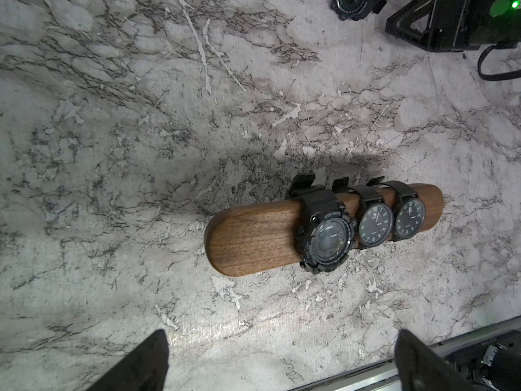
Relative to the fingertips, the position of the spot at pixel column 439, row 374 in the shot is lower.
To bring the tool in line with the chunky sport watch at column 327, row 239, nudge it right.
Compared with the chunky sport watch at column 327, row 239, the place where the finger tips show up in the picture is lower.
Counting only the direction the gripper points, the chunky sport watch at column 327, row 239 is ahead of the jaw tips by 9 centimeters.
